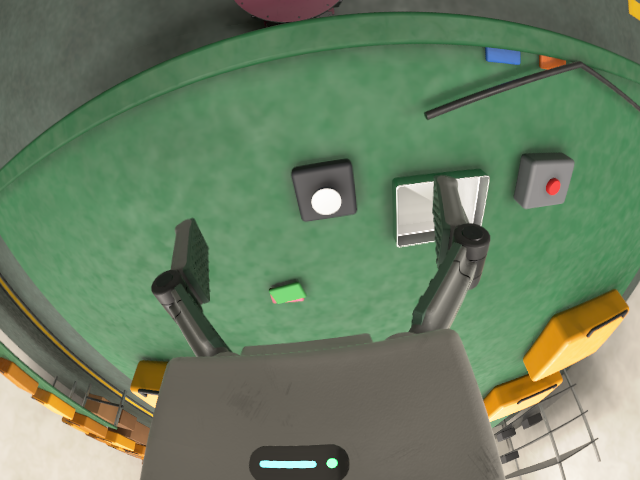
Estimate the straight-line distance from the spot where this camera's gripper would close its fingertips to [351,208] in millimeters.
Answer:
422

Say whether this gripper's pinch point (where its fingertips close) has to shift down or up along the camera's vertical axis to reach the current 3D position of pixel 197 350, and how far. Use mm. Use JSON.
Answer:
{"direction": "down", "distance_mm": 55}

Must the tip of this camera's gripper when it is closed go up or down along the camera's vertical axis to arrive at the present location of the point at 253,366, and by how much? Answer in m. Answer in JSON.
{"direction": "down", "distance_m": 0.045}

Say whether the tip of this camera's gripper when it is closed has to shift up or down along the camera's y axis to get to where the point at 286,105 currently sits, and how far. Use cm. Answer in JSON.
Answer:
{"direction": "up", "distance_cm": 23.0}

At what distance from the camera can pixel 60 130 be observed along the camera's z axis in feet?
1.314

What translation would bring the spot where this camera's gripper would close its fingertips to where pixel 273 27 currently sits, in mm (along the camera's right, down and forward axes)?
(-70, -321, 195)

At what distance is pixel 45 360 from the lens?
3419mm

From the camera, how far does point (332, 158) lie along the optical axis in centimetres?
53.9

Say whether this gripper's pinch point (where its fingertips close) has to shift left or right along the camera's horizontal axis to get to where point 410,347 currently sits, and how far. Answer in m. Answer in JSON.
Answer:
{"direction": "right", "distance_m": 0.024}

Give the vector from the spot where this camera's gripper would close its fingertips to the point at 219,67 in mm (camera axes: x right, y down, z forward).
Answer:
(-163, -270, 227)

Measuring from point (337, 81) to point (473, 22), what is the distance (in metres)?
0.277

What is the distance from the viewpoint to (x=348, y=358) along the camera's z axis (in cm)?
5.8

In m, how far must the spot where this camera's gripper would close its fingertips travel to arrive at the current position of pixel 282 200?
0.448

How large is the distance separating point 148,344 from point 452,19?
1.390 m

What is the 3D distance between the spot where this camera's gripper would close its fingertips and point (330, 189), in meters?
0.364

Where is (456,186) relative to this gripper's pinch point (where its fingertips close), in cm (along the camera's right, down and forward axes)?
(7.5, -1.3, -2.4)

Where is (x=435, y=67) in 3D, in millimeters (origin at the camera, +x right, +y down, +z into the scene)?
(215, -320, 424)

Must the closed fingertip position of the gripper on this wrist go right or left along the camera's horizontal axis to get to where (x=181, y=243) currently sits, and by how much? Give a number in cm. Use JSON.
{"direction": "left", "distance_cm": 6.8}

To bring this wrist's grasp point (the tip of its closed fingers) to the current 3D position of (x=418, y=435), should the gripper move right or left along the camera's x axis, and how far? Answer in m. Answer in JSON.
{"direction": "right", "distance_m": 0.022}

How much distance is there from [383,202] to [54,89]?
1.972m
